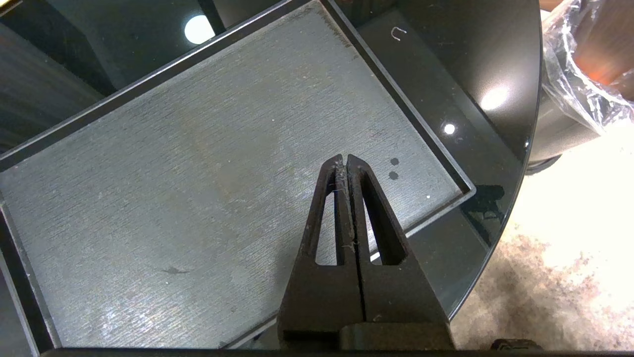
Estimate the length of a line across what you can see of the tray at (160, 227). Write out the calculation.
Actual size ≈ 35.7 cm
Endpoints: (21, 304), (402, 94)
Size in the image = √((402 − 21)² + (304 − 94)²) = 435 px
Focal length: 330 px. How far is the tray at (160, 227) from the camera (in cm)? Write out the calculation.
Distance = focal length × actual size / size in the image = 330 × 35.7 / 435 = 27.1 cm
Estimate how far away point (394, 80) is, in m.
0.301
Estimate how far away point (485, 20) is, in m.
0.311
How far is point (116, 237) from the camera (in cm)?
27.4
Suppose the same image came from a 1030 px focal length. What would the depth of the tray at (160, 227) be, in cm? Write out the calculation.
Distance = focal length × actual size / size in the image = 1030 × 35.7 / 435 = 84.5 cm
